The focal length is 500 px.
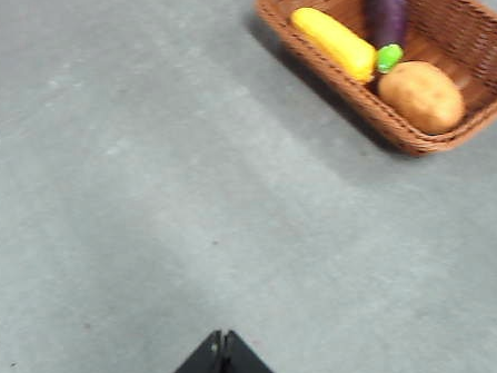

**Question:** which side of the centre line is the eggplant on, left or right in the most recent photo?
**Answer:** right

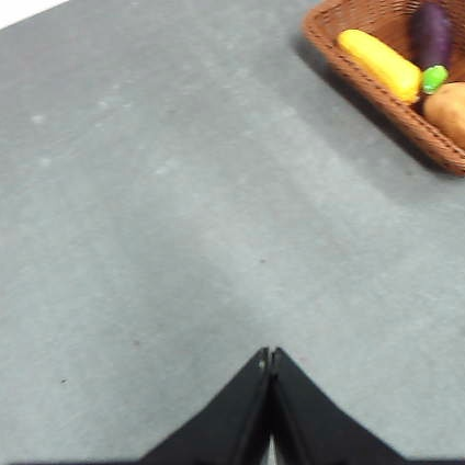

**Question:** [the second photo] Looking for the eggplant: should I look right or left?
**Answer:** right

